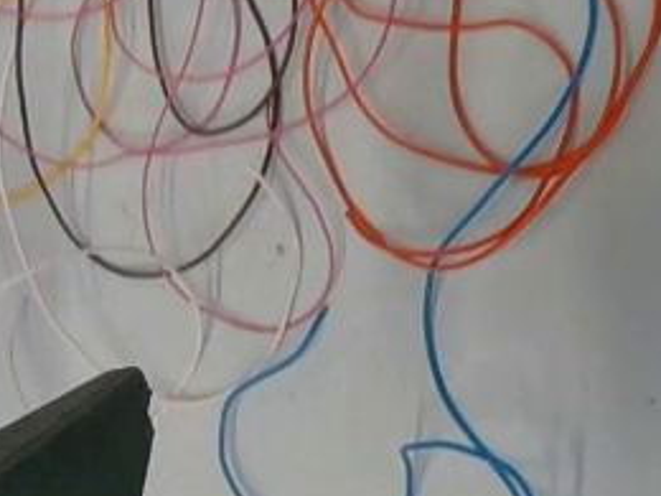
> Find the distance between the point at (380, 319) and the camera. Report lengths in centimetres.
29.5 centimetres.
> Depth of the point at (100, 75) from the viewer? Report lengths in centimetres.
36.2 centimetres.
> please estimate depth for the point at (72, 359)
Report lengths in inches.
14.8 inches.
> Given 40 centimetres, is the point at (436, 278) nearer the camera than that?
Yes.
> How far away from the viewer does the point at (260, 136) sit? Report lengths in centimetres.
31.9 centimetres.
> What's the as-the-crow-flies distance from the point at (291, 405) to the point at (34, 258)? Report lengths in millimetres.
130 millimetres.
